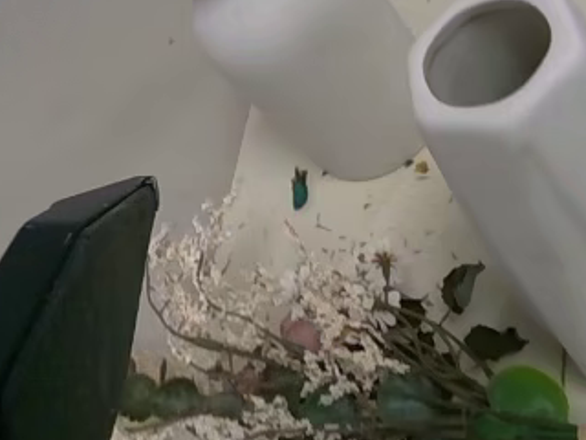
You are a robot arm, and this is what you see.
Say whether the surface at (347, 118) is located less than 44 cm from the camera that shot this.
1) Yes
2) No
1
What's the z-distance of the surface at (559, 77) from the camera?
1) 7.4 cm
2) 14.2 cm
2
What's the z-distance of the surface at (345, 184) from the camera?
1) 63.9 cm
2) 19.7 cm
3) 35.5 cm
3
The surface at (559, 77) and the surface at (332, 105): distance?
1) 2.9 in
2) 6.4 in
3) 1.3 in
2
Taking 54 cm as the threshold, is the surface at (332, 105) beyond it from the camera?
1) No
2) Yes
1
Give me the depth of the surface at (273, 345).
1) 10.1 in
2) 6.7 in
1
